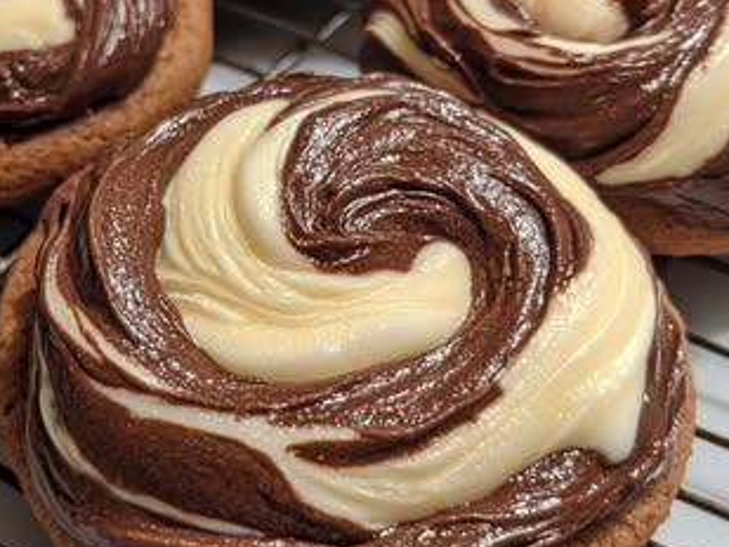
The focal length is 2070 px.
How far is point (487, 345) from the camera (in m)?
0.26
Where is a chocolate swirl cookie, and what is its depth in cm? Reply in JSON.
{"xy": [340, 373], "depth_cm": 26.4}
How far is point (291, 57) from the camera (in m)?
0.36
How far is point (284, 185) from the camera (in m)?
0.28
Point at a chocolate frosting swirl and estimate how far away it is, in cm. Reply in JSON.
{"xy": [371, 416], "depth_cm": 25.8}
